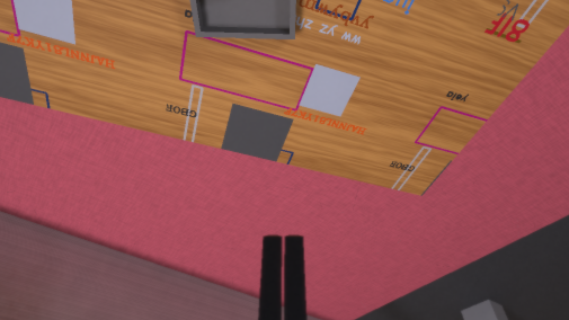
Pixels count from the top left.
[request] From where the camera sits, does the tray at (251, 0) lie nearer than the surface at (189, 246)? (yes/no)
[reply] yes
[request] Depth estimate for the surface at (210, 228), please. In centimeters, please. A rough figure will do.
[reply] about 62 cm
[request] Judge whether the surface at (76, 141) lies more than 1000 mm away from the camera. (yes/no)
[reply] no
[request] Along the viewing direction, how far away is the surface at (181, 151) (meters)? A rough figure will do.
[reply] about 0.49 m
